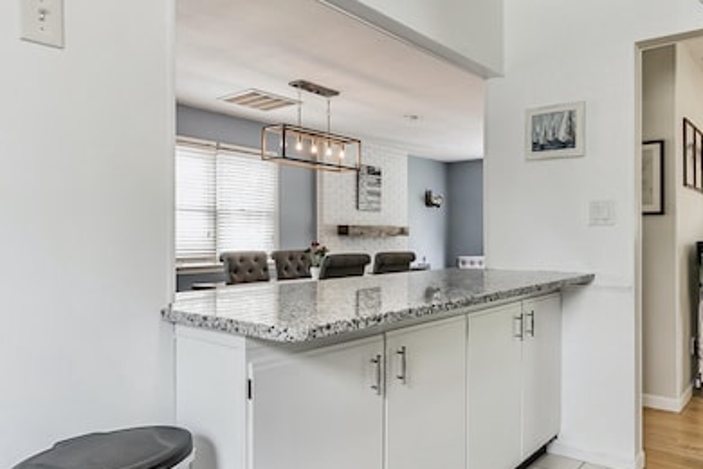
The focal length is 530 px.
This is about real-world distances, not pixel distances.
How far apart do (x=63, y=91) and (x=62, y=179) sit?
8.3 inches

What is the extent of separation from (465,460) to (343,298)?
803mm

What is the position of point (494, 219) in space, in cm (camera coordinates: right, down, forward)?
(82, -9, 292)

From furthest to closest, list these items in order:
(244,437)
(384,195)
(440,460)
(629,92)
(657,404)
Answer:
(384,195) → (657,404) → (629,92) → (440,460) → (244,437)

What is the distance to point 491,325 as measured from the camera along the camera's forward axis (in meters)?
2.09

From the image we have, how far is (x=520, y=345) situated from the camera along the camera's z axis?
2.27 metres

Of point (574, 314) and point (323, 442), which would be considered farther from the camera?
point (574, 314)

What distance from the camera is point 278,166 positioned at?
6422 millimetres

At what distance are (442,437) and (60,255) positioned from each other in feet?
4.23

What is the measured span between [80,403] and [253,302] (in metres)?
0.50

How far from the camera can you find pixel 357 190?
736 cm

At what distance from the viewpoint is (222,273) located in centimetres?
594

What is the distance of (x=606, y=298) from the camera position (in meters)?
2.48

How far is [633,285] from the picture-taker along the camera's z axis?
2.39m

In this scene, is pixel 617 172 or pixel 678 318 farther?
pixel 678 318

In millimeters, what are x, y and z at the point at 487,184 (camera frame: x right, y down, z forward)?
(787, -283, 2962)

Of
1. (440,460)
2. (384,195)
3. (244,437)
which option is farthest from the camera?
(384,195)

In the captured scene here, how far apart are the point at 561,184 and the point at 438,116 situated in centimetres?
328

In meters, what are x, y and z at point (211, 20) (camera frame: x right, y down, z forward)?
(-0.80, -1.27, 3.34)

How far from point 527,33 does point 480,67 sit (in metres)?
0.34

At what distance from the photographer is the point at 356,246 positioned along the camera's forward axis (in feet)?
24.2

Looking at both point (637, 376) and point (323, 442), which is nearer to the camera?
point (323, 442)

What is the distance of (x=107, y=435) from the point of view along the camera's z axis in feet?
4.26
